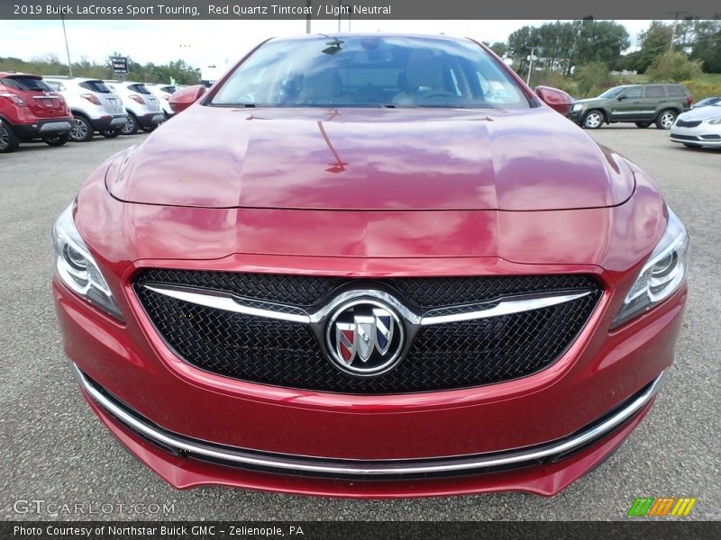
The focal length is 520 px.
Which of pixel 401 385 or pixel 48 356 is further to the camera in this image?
pixel 48 356

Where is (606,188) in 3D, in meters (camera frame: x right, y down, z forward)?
(0.67, -0.22, 1.41)

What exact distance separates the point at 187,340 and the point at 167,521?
71cm

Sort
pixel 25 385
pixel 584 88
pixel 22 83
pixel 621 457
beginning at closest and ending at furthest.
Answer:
pixel 621 457 < pixel 25 385 < pixel 22 83 < pixel 584 88

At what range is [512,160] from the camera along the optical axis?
1525 mm

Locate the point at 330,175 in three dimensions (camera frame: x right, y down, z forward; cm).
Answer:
(-8, -26, 141)

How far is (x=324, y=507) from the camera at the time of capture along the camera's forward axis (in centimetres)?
162

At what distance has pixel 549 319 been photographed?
1.21 metres

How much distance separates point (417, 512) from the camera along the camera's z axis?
1.60 metres

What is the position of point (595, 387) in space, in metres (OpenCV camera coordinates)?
(0.57, 0.29, 1.25)

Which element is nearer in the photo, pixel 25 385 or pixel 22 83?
pixel 25 385

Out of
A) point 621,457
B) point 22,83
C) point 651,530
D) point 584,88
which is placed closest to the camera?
point 651,530

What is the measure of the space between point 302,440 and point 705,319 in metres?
2.72

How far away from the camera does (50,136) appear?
35.6 ft

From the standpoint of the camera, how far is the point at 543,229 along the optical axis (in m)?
1.24

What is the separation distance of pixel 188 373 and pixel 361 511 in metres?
0.76

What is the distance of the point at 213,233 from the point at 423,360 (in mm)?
578

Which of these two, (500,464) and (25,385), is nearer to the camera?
(500,464)

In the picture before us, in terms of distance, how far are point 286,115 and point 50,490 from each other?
1.53m

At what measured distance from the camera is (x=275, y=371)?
1.21 meters

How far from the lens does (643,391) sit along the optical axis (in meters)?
1.42

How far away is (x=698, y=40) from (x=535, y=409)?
80290mm

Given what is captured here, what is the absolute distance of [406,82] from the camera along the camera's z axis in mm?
2410
